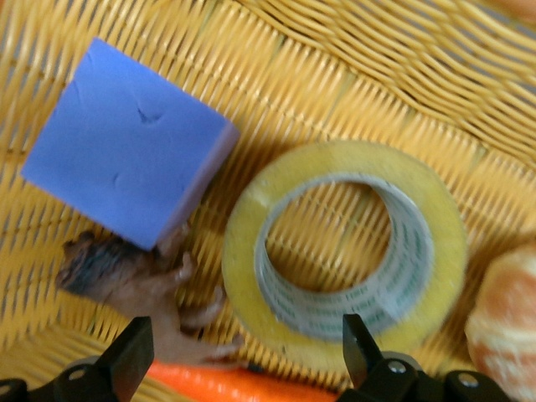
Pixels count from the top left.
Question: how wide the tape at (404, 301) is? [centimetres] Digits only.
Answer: 10.6

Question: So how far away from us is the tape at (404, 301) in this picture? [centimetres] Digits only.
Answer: 15.5

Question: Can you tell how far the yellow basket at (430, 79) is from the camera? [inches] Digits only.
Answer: 6.2

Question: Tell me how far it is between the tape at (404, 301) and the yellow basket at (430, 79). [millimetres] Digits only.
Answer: 109

